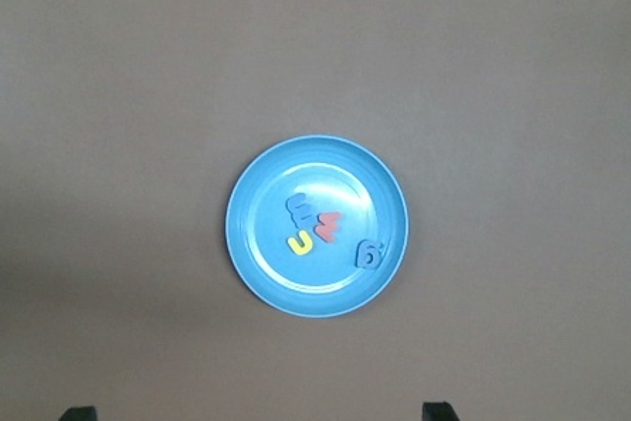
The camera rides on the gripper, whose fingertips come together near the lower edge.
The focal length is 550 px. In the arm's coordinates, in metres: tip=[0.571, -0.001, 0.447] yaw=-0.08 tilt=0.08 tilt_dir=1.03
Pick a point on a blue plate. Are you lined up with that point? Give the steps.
Blue plate: pixel (318, 213)
Going straight down, the gripper lands at: (270, 247)
Gap right in the picture ≈ 0.052 m
Gap up in the picture ≈ 0.036 m
Picture right, in the arm's axes = (cos(yaw), sin(yaw)) = (cos(-0.08), sin(-0.08)) = (0.997, -0.080)
Picture up, in the arm's axes = (-sin(yaw), cos(yaw)) = (0.080, 0.997)
Move = gap right · picture right + gap up · picture up = 0.052 · (0.997, -0.080) + 0.036 · (0.080, 0.997) = (0.055, 0.032) m
New position = tip + move = (0.571, -0.001) + (0.055, 0.032) = (0.626, 0.031) m
Length of the move = √(0.055² + 0.032²) = 0.064 m
Lined up (within 0.02 m)? 0.064 ≥ 0.02, so no
